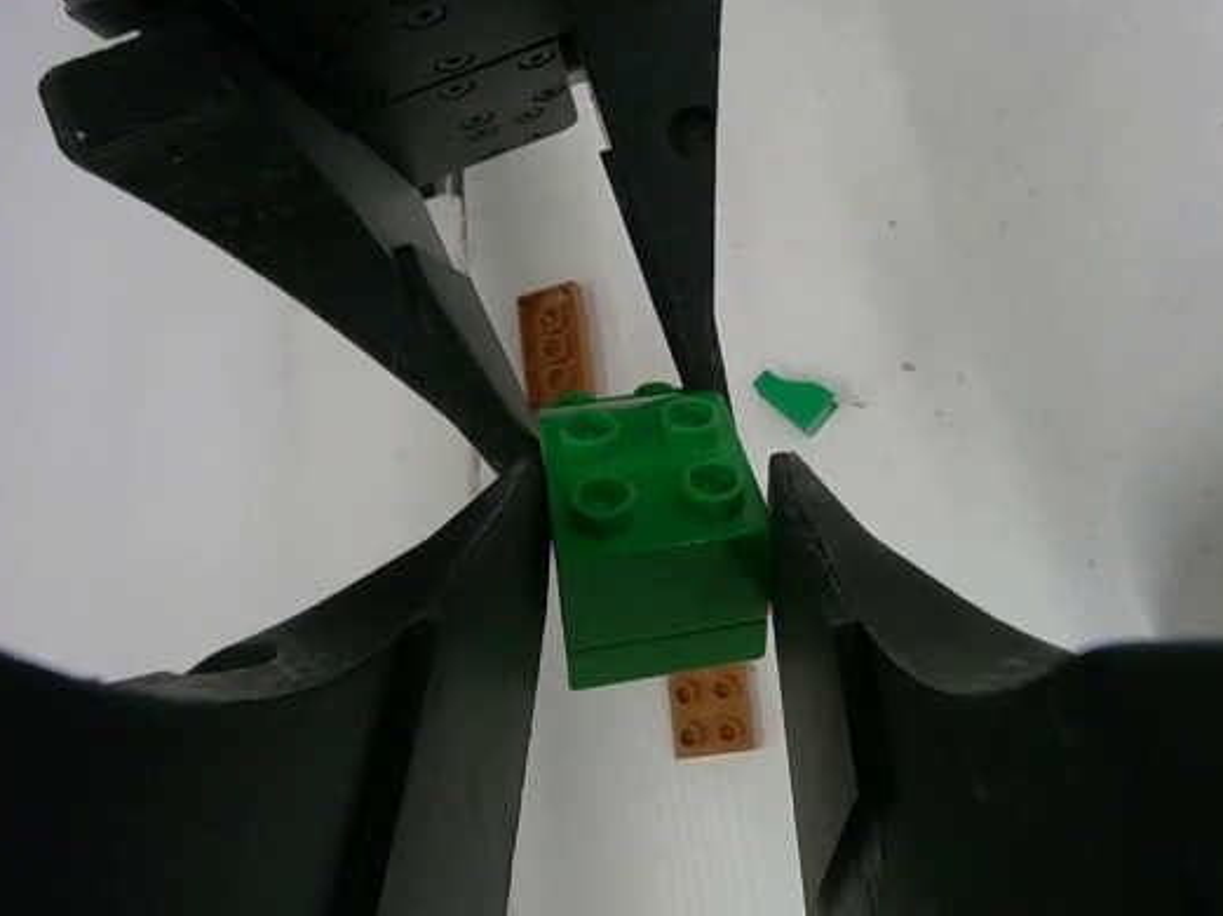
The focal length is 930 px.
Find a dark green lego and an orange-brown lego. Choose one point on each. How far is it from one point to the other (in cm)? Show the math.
Dark green lego: pixel (656, 503), depth ≈ 13.9 cm
Orange-brown lego: pixel (714, 717), depth ≈ 36.8 cm
Offset across the image ≈ 12.2 cm
Depth offset = 36.8 − 13.9 = 22.9 cm
Straight-line distance = √(offset across the image² + depth offset²) = √(12.2² + 22.9²) = 25.9 cm
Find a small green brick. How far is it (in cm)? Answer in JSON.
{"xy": [733, 644], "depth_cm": 14.7}
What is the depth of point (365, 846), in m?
0.063
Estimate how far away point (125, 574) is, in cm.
47.9
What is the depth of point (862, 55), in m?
0.463
